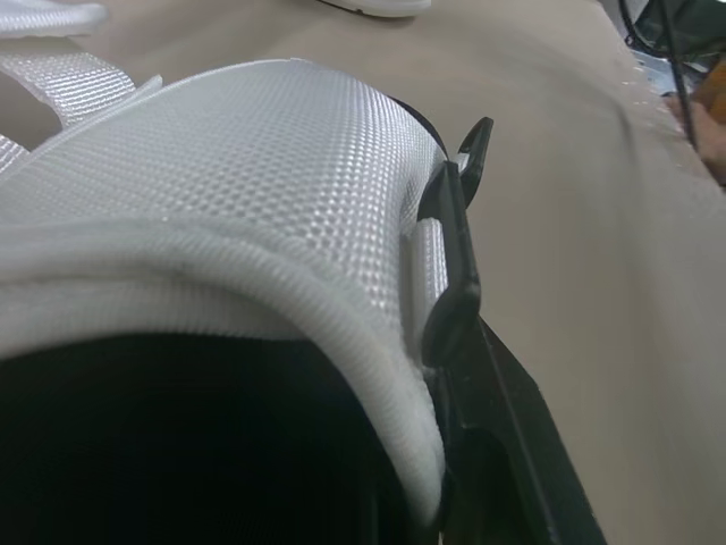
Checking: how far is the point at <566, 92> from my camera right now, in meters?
0.302m.
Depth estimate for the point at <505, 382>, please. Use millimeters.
60mm.
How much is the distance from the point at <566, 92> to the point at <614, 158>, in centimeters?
8.0cm.
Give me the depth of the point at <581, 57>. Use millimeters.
367mm.
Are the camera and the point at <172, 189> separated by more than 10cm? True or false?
False.
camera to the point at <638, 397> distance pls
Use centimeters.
13.2cm.
